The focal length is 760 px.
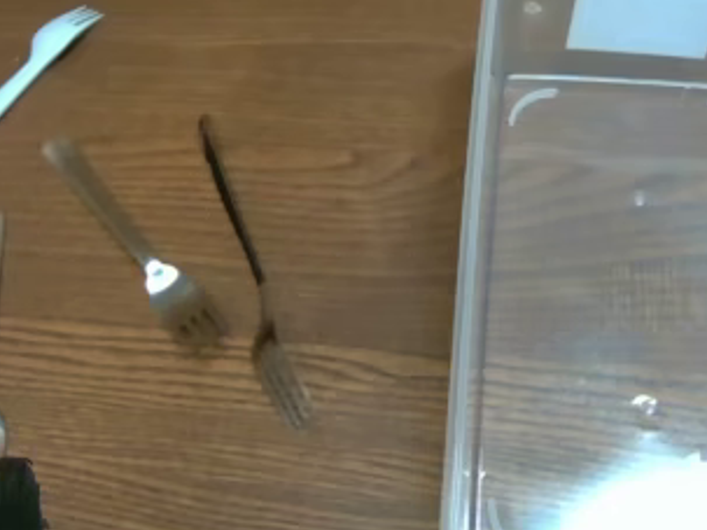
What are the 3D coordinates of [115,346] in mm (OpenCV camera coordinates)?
(-120, 41, 397)

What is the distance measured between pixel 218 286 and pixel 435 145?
14.7 cm

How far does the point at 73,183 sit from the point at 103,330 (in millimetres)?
101

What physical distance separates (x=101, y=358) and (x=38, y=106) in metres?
0.186

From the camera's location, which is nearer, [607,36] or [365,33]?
[607,36]

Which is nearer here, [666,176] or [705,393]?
[705,393]

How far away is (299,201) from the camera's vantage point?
1.407 feet

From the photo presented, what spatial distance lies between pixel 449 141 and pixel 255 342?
161 millimetres

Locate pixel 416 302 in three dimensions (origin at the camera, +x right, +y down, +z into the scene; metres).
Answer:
(0.033, 0.019, 0.391)

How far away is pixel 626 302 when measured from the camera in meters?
0.378

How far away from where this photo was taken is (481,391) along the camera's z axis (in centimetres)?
36.5

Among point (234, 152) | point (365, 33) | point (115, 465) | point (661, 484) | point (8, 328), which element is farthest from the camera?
point (365, 33)

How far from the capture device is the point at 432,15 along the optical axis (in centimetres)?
49.2

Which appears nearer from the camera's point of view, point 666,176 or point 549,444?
point 549,444

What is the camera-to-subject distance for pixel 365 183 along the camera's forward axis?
43.1cm

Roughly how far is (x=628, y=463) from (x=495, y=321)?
9.2cm

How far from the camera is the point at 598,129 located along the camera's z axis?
0.433m

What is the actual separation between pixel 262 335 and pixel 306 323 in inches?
0.90

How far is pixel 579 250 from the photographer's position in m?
0.395

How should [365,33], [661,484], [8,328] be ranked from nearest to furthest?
[661,484] → [8,328] → [365,33]

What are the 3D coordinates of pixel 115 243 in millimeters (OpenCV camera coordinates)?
(-130, -12, 428)

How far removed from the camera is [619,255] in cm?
39.2

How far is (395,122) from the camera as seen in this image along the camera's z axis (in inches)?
17.76
